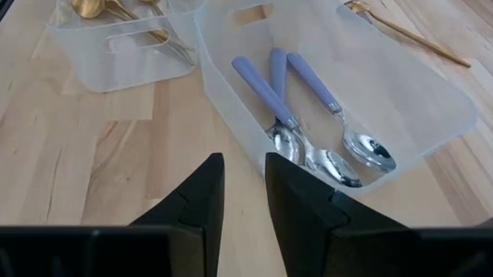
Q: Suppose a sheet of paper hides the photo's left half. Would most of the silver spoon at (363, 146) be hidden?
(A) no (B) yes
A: A
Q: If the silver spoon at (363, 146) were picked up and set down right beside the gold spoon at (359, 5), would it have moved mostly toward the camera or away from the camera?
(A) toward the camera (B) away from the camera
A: B
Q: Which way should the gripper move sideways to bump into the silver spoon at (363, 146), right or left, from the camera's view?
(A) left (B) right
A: B
